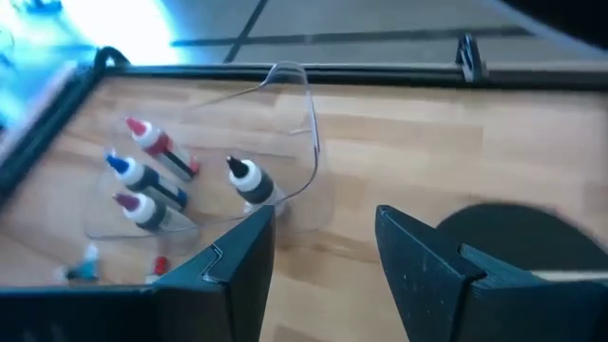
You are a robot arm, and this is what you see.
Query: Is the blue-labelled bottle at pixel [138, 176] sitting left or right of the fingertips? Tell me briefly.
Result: Should be left.
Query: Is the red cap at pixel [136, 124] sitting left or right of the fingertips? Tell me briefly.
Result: Should be left.
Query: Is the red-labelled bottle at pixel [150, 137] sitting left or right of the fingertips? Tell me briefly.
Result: Should be left.
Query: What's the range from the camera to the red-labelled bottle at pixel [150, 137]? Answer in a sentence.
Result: It's roughly 367 mm from the lens.
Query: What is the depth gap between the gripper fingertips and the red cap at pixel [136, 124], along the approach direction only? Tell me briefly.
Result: 261 mm in the pointing direction.
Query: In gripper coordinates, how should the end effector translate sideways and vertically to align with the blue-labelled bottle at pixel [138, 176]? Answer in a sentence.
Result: Move the gripper 196 mm left and 72 mm down.
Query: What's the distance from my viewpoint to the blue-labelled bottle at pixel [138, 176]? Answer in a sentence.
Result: It's roughly 347 mm from the lens.
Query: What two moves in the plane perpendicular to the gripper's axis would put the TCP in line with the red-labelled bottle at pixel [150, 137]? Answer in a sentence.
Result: To center the red-labelled bottle at pixel [150, 137] on the tool axis, the gripper moves 192 mm left and 36 mm down.
